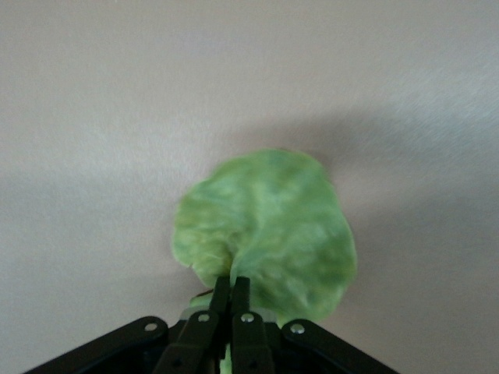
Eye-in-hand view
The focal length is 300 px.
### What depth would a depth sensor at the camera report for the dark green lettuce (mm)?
Somewhere near 153 millimetres.

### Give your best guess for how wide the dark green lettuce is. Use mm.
96 millimetres or so.

